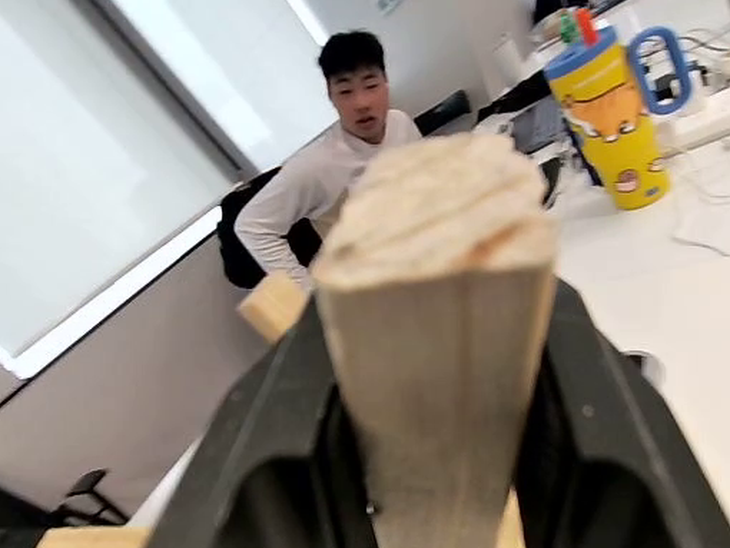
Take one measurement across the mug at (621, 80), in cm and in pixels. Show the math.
True size ≈ 17.3 cm
Edge pixels: (598, 34), (663, 163)
Apparent size = √((663 - 598)² + (163 - 34)²) = 144 px
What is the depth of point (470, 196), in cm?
6.3
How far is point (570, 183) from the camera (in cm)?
71.2
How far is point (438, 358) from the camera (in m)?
0.057
